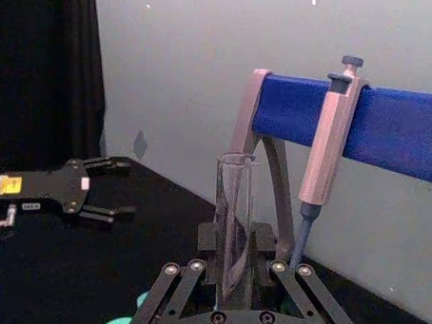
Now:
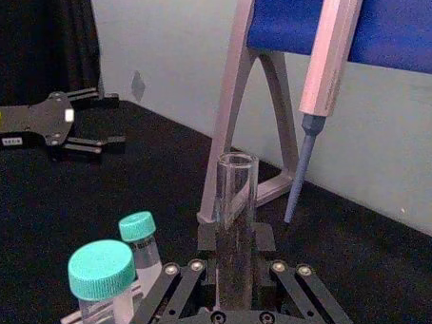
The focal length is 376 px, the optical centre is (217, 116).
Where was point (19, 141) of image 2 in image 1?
[37, 206]
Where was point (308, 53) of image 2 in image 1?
[307, 145]
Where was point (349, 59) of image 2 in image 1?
[343, 155]
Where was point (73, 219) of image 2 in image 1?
[76, 283]
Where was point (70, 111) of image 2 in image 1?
[86, 179]
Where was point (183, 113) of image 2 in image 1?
[182, 176]
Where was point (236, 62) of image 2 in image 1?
[241, 144]
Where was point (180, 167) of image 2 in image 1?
[179, 232]
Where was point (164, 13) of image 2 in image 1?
[171, 82]
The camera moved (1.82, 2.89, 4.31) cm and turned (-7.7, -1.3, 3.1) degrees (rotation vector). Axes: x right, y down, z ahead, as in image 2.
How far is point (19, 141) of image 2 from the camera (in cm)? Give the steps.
Match in image 1: (37, 206)
Lens distortion: small
With the camera's turn undone = (37, 206) rotated by (7.7, 1.3, -3.1) degrees = (55, 162)
Disparity in x = 55 - 19 = 36 px
Pixels from centre = 55 - 217 = -162 px
Depth = (focal length × move right - pixels from centre × move ahead) / disparity = (376 × 1.82 - (-162) × 4.31) / 36 = (684.32 - (-698.22)) / 36 = 1382.54 / 36 = 38.4 cm
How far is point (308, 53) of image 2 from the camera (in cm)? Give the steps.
Match in image 1: (307, 145)
Lens distortion: small
With the camera's turn undone = (307, 145) rotated by (7.7, 1.3, -3.1) degrees = (316, 89)
Disparity in y = 89 - 53 = 36 px
Pixels from centre = 89 - 116 = -27 px
Depth = (focal length × move down - pixels from centre × move ahead) / disparity = (376 × 2.89 - (-27) × 4.31) / 36 = (1086.64 - (-116.37)) / 36 = 1203.01 / 36 = 33.4 cm
